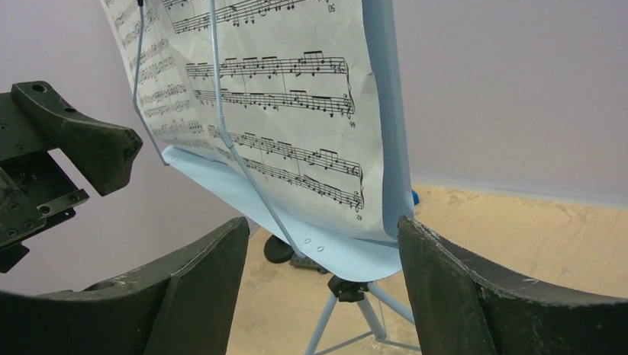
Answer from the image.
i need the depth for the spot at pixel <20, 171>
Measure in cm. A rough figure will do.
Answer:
~24 cm.
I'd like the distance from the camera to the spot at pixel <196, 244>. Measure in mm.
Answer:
~109 mm.
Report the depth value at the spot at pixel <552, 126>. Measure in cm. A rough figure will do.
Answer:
~65 cm.
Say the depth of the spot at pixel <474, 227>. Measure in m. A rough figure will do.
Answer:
~0.73 m.
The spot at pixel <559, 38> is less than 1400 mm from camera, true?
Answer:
Yes.
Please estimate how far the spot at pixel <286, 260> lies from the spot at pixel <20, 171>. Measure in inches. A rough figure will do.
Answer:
~27 in.
